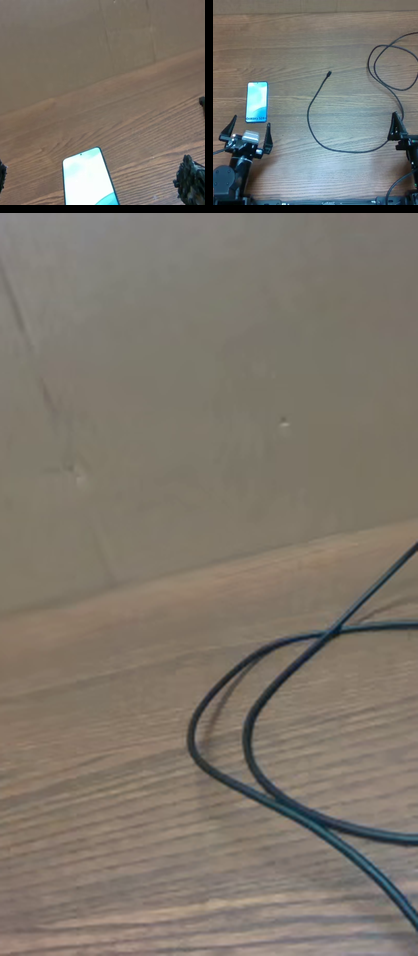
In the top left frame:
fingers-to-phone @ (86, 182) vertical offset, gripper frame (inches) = down 6.5
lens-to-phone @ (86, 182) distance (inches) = 11.4
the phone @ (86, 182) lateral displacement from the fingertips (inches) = left 0.5
